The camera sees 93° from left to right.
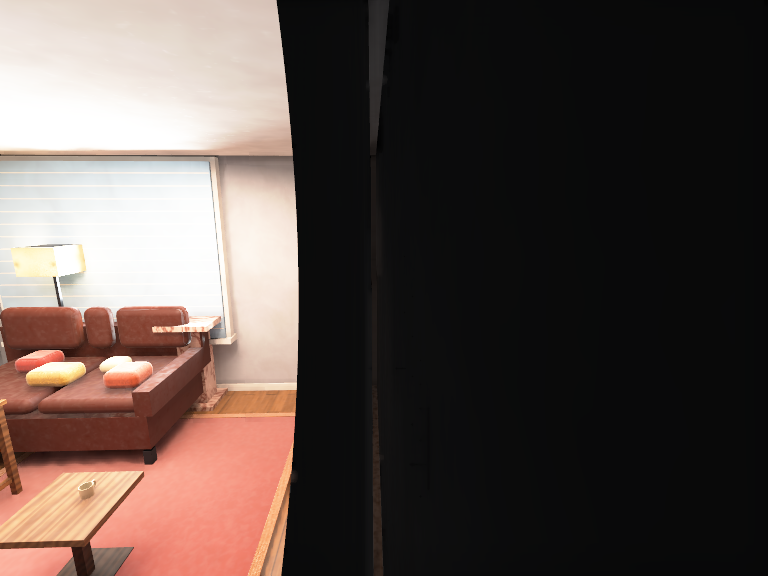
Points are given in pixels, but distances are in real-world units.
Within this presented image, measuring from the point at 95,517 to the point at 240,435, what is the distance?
1.563m

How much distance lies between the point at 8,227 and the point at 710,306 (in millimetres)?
5493

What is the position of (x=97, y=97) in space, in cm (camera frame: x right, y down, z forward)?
(-146.4, -97.3, 187.6)

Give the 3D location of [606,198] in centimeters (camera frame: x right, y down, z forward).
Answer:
(5.3, -2.1, 8.8)

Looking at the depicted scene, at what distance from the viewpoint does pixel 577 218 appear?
10.0 centimetres

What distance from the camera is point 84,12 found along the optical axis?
1067 mm

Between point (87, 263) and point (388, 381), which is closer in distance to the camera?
point (388, 381)

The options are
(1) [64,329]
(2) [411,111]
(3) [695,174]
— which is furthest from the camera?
(1) [64,329]

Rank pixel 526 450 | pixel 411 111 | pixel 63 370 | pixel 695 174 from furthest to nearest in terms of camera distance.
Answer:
1. pixel 63 370
2. pixel 411 111
3. pixel 526 450
4. pixel 695 174

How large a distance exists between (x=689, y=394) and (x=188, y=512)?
3344 mm

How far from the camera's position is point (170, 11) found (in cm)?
106.1

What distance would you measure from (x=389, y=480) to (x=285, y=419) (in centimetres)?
280.2

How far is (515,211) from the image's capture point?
5.63 inches

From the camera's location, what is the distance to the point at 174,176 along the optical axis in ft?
12.363

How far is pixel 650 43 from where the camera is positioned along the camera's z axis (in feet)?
0.241

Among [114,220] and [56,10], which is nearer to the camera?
[56,10]

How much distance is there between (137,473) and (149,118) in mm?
2232

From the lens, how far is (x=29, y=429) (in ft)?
9.832

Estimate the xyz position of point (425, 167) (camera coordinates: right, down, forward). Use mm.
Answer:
(43, -124, 378)

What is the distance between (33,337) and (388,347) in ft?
14.196

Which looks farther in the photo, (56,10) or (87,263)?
(87,263)

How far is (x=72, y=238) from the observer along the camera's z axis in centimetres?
386.3

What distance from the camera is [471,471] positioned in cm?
21.0
